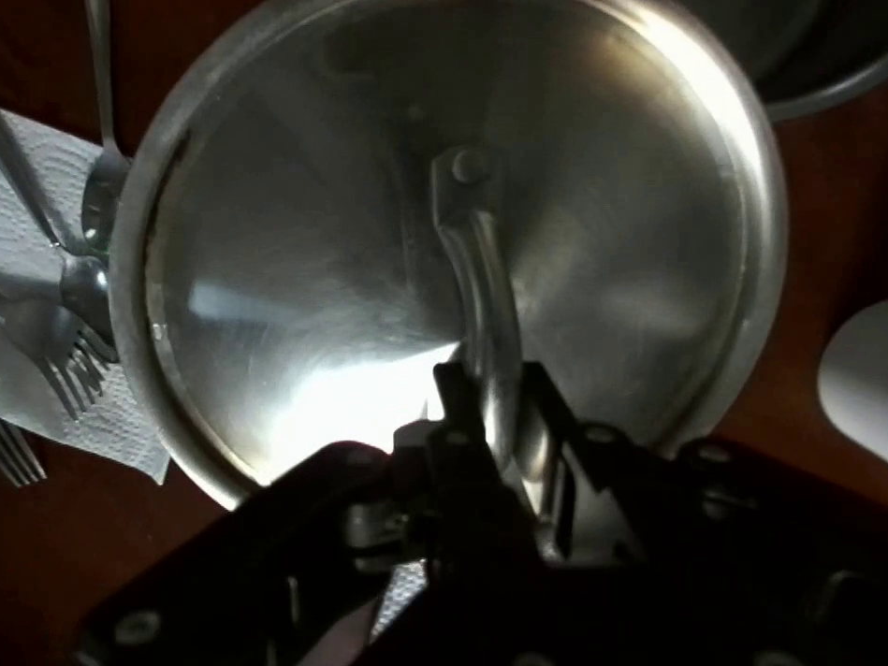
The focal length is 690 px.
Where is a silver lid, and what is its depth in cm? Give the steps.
Location: (364, 253)
Edges: (112, 269), (783, 181)
Size in pixels = √((783 − 112)² + (269 − 181)²) = 677 px
Real size ≈ 17.4 cm
Distance = focal length × real size / size in pixels = 690 × 17.4 / 677 = 17.7 cm
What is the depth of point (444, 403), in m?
0.149
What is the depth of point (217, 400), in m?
0.189
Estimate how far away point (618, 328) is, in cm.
18.8
